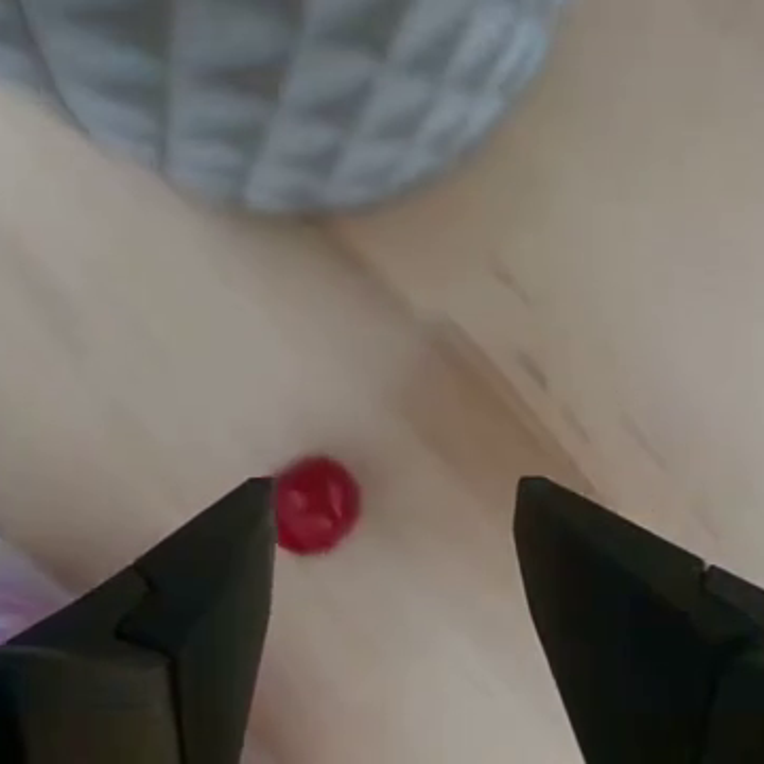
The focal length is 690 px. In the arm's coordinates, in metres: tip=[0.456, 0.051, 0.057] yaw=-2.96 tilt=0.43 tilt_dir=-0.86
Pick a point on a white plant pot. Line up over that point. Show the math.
White plant pot: pixel (240, 85)
Spot straight below the gripper: (443, 465)
Offset right in the image ~ -0.021 m
Offset up in the image ~ 0.061 m
Image right, in the arm's axes = (cos(yaw), sin(yaw)) = (cos(-2.96), sin(-2.96)) = (-0.984, -0.181)
Image up, in the arm's axes = (-sin(yaw), cos(yaw)) = (0.181, -0.984)
Move = offset right * image right + offset up * image up = -0.021 * (-0.984, -0.181) + 0.061 * (0.181, -0.984) = (0.032, -0.056) m
Goal = tip + move = (0.456, 0.051) + (0.032, -0.056) = (0.488, -0.005) m
Distance to move = sqrt(0.032**2 + (-0.056)**2) = 0.064 m
Already lined up (within 0.02 m)? 0.064 >= 0.02, so no
